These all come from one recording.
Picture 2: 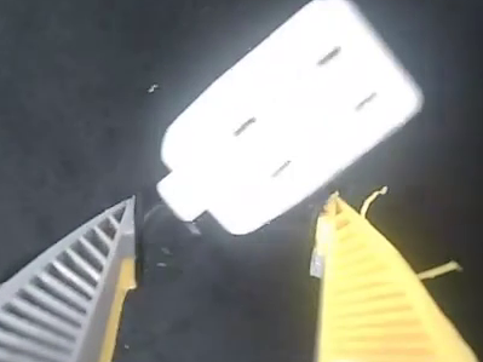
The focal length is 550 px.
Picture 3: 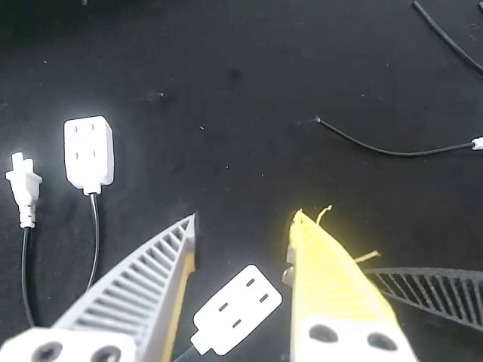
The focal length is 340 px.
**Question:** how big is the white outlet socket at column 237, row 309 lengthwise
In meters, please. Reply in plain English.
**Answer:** The longest measurement of the white outlet socket at column 237, row 309 is around 0.061 metres.

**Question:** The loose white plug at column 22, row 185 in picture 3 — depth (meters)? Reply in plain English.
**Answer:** The distance between the camera and the loose white plug at column 22, row 185 in picture 3 comes out to 0.245 metres.

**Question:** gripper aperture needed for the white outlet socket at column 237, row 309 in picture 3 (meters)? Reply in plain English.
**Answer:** To fit around the white outlet socket at column 237, row 309 in picture 3, the fingers should spread 0.032 metres.

